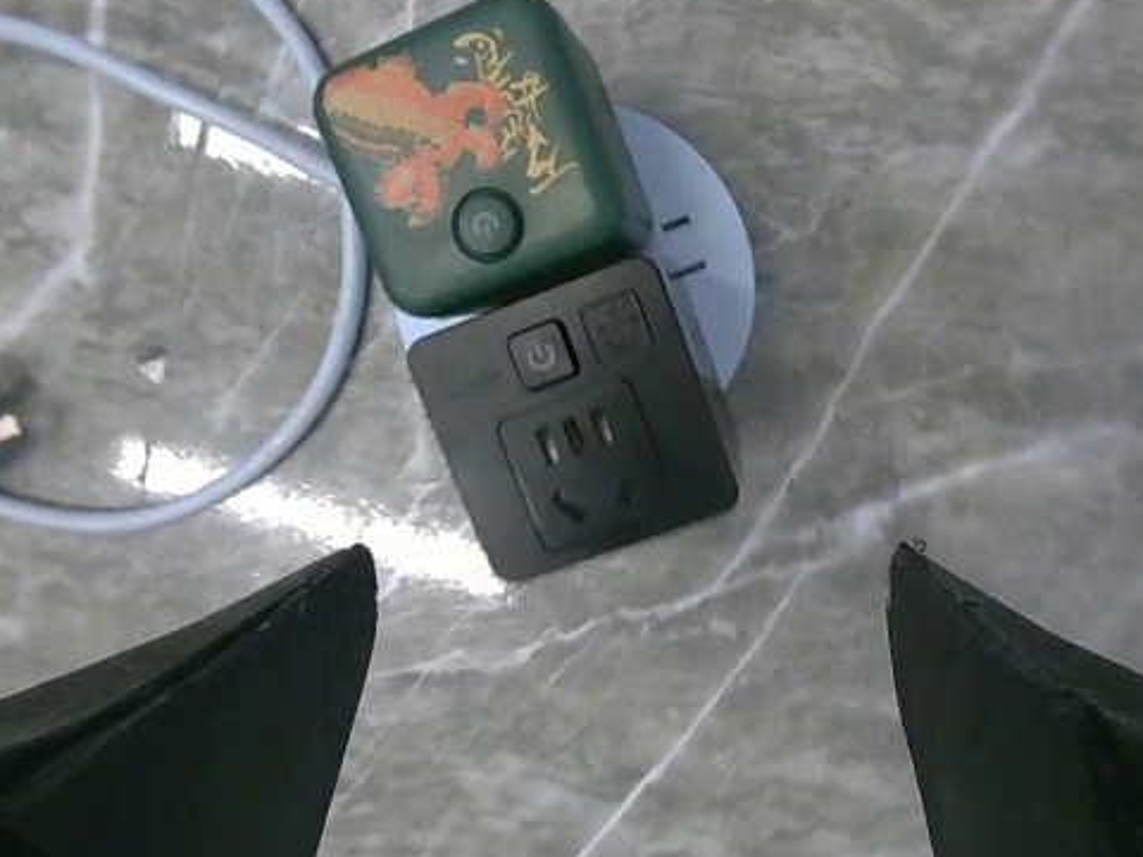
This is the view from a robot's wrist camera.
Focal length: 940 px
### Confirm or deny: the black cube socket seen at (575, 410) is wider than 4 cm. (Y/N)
Y

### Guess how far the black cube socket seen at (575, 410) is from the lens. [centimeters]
20.1

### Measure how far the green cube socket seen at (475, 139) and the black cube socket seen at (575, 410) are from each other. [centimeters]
6.0

